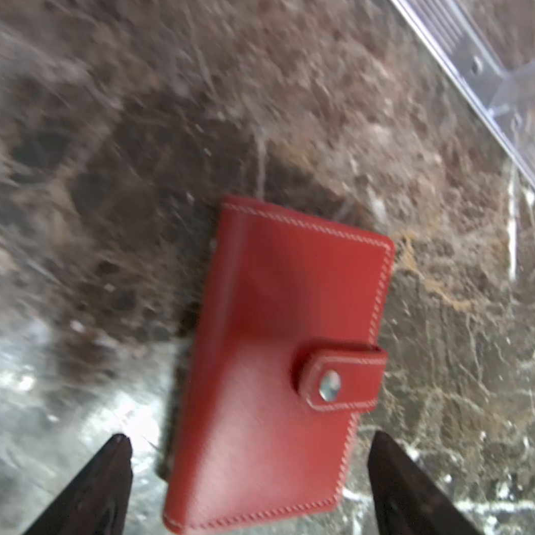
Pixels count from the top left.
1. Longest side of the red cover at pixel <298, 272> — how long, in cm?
Approximately 10.3 cm
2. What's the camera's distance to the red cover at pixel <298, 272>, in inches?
Approximately 4.4 in
